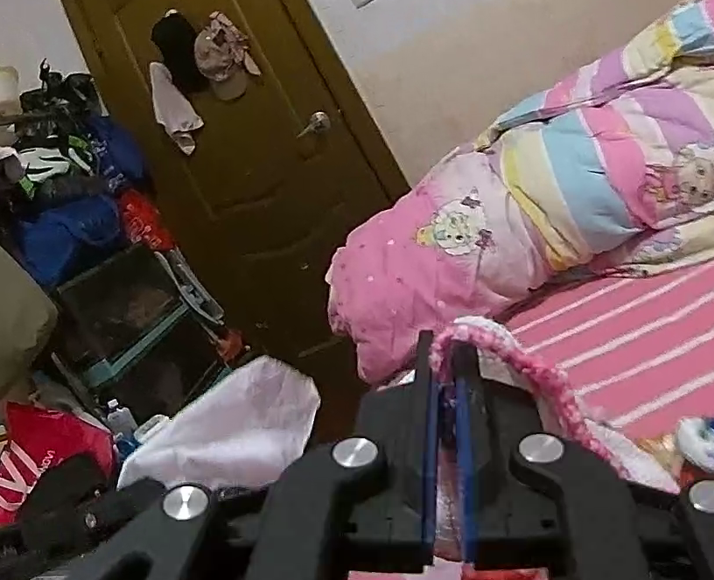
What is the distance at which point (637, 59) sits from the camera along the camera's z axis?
711mm

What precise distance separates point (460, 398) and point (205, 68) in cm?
185.9

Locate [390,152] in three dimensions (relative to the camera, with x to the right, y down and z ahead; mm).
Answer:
(112, -471, 1815)

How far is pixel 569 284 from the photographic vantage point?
74.6 cm

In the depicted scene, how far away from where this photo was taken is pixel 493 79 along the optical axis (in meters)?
1.649

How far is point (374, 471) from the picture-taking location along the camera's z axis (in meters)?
0.082

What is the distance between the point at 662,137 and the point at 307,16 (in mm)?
1404

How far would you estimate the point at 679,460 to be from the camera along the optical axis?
32.2 centimetres

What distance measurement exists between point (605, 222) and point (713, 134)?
194mm

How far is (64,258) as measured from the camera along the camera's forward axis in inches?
55.57

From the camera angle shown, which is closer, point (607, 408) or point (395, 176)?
point (607, 408)

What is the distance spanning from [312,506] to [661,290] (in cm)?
64.1

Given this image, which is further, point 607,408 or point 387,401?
point 607,408

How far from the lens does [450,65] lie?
1.664 m

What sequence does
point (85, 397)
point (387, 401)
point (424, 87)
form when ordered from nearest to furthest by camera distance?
point (387, 401)
point (85, 397)
point (424, 87)

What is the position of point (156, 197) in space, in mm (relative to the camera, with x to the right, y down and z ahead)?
(-806, -342, 2022)

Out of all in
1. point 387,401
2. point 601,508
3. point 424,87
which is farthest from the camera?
point 424,87

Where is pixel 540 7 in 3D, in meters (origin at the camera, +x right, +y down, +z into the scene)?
(0.584, -0.924, 1.521)

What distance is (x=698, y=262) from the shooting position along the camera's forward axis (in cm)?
58.1

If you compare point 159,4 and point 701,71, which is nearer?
point 701,71

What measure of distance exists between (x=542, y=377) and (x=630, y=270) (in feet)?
2.121

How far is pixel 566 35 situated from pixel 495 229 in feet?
3.925

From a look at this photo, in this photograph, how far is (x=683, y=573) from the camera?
2.36 inches
